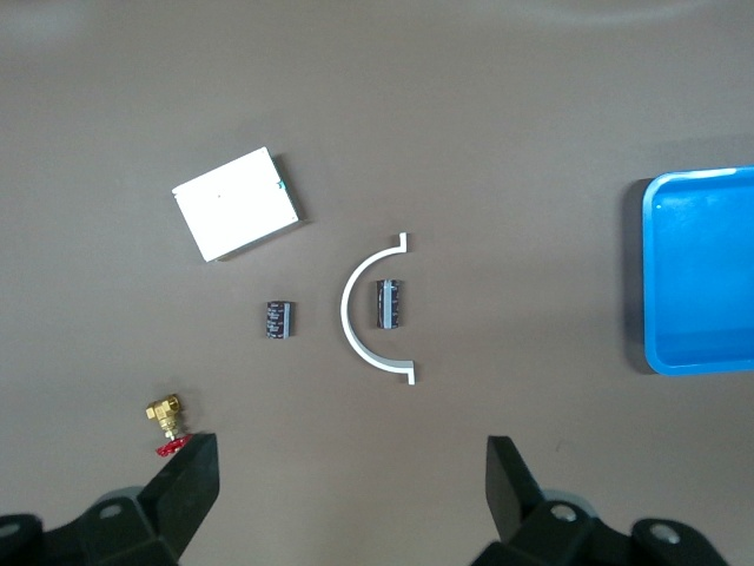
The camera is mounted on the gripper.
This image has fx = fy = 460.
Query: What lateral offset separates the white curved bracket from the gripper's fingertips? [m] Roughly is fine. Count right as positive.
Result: 0.03
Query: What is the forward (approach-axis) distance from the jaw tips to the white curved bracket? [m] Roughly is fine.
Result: 0.44
